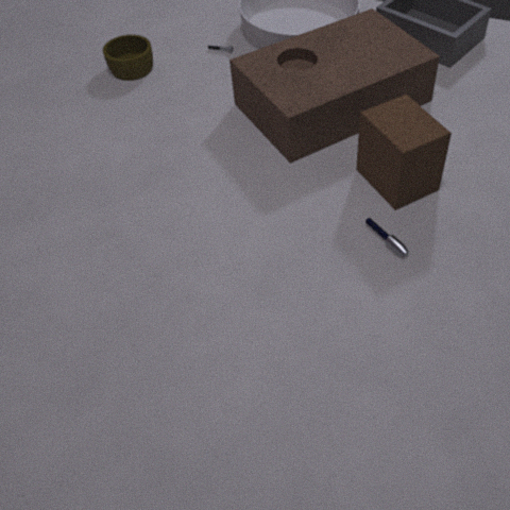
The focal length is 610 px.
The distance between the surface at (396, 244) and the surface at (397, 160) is 7.3 cm.
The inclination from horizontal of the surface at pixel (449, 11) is 90°.
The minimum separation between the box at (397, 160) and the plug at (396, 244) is 2.8 cm.
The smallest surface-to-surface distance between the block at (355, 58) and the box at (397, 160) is 4.4 cm.
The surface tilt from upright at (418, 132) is 90°.
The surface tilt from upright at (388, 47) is 90°.
